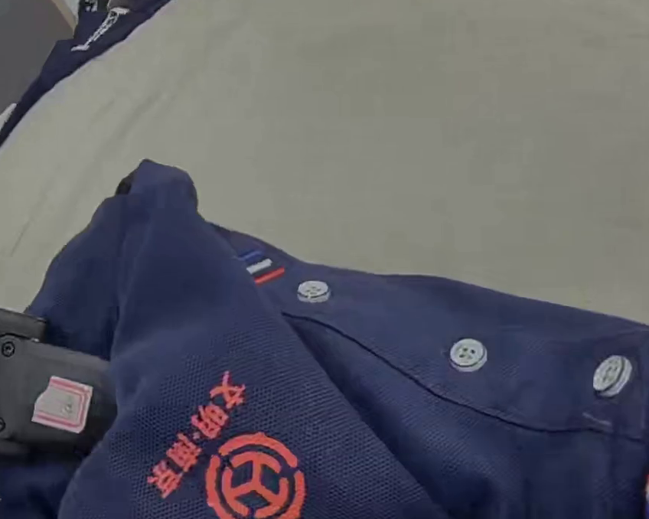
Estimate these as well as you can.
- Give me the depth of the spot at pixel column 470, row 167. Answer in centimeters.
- Roughly 18.9 centimeters from the viewpoint.
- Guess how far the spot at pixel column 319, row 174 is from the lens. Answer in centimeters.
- Estimated at 22.7 centimeters.
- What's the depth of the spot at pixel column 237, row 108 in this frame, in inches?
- That's 12.5 inches.
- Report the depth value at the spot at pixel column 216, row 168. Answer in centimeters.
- I'd say 27.6 centimeters.
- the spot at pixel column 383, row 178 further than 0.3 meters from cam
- No.
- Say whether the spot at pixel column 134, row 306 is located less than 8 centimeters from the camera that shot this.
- No.
